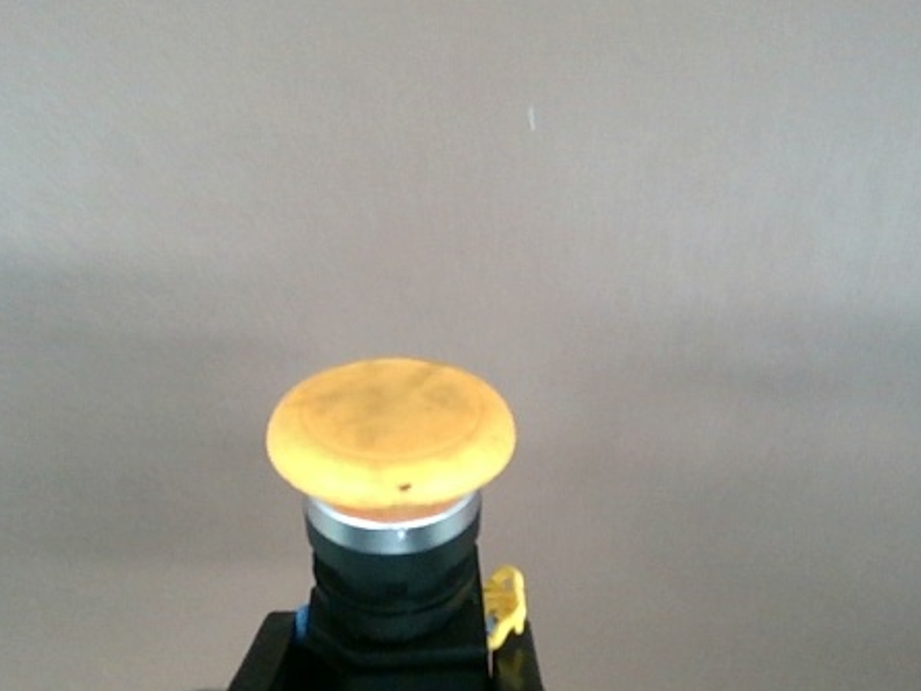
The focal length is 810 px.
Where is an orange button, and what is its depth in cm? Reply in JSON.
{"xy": [392, 437], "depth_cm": 11.8}
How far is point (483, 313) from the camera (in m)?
0.294
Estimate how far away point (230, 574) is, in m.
0.309
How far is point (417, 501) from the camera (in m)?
0.113
